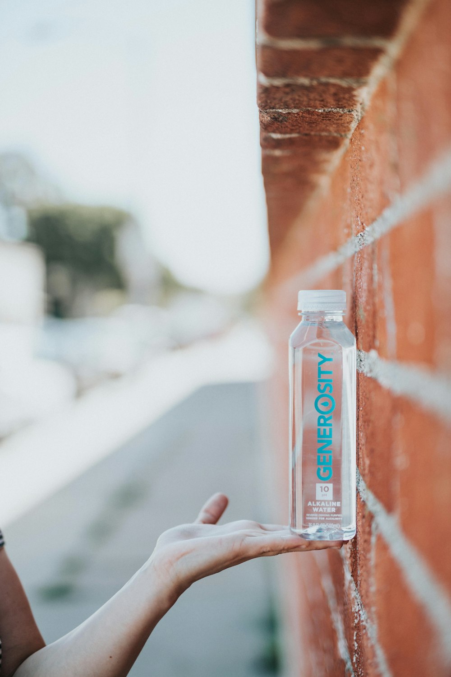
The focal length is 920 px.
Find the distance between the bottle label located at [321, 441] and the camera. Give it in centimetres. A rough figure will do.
71cm.

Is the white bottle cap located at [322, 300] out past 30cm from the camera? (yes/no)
yes

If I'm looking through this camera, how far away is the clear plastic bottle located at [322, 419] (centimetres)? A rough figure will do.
Maybe 71cm.

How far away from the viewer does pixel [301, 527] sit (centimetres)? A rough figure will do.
73cm or so.

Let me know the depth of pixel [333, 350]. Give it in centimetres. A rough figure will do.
That's 72cm.

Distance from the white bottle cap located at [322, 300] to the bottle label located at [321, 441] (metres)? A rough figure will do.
Around 0.11m.

